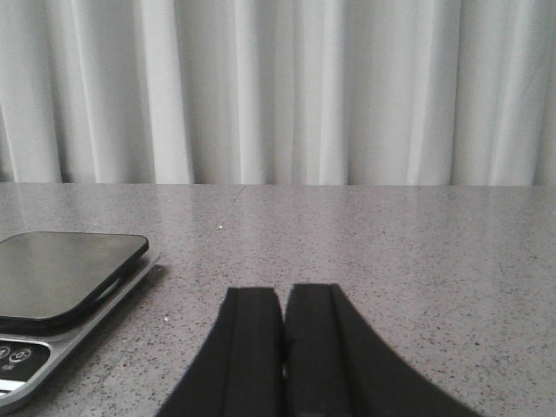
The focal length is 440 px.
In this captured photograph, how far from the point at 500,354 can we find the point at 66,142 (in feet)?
2.423

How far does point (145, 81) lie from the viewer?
738 millimetres

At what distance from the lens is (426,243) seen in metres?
0.480

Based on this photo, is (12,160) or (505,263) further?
(12,160)

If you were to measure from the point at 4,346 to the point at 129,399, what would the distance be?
9.1 centimetres

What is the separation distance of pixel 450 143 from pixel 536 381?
489 millimetres

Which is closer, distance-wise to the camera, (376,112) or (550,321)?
(550,321)

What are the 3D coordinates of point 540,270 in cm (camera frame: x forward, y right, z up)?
(41.6, 24.3, -5.7)

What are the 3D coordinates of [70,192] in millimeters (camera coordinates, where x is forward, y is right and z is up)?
(697, -330, 26)

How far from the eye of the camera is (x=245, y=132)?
0.721 m

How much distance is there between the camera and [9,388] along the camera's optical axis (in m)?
0.246

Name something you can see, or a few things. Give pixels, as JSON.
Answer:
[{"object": "scale", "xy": [57, 273]}]

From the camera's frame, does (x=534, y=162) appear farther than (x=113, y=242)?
Yes

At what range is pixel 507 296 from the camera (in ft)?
1.214

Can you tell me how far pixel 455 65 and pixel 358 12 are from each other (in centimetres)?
16.6

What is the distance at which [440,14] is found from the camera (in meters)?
0.630

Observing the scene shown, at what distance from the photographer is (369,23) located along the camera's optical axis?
2.182 feet

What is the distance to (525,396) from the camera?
260mm
